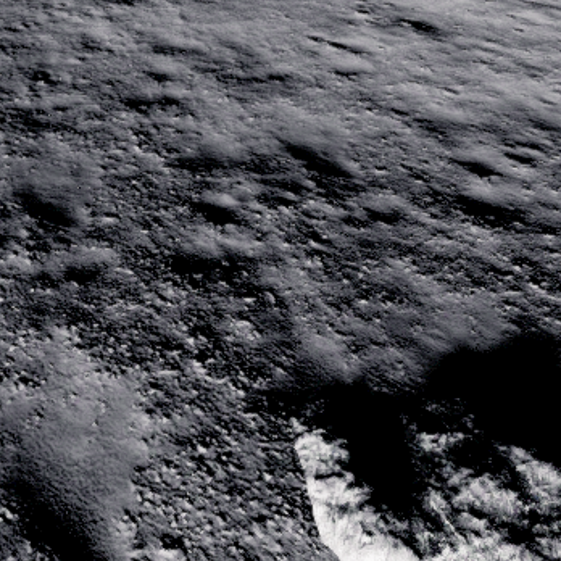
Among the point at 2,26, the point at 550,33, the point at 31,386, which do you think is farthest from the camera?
the point at 550,33

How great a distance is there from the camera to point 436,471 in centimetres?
494

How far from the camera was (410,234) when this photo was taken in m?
7.16

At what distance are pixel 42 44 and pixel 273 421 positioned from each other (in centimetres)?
958

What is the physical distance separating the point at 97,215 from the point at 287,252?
8.74 feet

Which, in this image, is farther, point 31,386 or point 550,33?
point 550,33

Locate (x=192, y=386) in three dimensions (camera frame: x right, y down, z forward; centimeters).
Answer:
(-92, 104, 532)

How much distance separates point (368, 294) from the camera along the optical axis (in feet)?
20.9

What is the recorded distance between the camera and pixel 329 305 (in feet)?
20.4

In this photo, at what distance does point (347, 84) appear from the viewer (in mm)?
9710

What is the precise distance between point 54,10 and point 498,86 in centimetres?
1011

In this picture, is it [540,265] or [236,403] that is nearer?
[236,403]

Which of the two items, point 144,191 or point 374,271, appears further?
point 144,191

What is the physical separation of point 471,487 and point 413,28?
9.89 meters

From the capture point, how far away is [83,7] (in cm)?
1146

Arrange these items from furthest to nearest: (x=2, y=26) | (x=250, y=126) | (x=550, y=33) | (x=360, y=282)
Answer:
(x=550, y=33), (x=2, y=26), (x=250, y=126), (x=360, y=282)

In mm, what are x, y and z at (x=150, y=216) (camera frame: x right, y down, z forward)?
(-1808, -894, 6907)

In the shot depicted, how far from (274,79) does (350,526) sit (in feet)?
25.5

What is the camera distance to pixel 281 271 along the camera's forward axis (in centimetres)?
648

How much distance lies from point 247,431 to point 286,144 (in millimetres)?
4853

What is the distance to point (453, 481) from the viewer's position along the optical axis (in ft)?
16.0

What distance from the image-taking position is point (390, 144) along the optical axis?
28.0 ft

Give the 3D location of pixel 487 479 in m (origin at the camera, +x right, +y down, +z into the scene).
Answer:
(1.65, 1.59, 4.84)
